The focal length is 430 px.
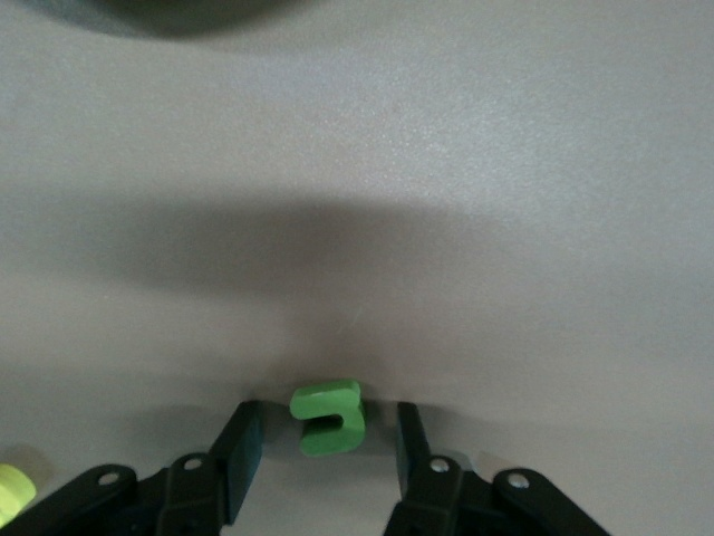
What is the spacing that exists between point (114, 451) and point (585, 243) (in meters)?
0.185

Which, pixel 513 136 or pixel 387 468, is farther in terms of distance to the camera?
pixel 387 468

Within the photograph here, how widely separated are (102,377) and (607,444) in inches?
7.30

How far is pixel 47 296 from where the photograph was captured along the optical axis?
0.151 metres

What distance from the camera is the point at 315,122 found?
0.139m

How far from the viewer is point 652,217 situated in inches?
5.58

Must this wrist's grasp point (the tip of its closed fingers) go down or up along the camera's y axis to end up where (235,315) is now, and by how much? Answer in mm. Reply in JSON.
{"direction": "up", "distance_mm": 44}

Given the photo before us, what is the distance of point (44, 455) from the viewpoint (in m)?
0.162

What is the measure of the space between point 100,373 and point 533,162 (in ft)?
0.551

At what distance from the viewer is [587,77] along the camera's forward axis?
135mm

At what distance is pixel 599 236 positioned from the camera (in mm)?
143

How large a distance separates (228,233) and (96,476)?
0.078 meters

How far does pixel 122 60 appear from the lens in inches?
5.41

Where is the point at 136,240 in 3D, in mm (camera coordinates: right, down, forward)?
(-76, -10, 147)

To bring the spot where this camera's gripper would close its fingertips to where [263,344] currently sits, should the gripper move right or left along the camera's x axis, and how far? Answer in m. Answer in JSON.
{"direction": "left", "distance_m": 0.023}

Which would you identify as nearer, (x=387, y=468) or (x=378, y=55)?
(x=378, y=55)

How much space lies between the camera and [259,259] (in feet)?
0.483

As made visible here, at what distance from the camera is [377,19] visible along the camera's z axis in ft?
0.439

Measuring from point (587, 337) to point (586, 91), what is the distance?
8.2 cm

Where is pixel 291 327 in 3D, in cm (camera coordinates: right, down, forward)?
(-2.4, 2.0, 15.1)

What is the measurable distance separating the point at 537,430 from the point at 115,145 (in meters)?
0.176

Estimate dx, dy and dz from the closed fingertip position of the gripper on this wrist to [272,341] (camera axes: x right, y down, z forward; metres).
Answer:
(-0.020, -0.035, -0.012)

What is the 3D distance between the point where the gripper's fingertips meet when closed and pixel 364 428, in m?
0.021

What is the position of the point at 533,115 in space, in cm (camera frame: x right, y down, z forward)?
(5.6, -4.9, 13.8)
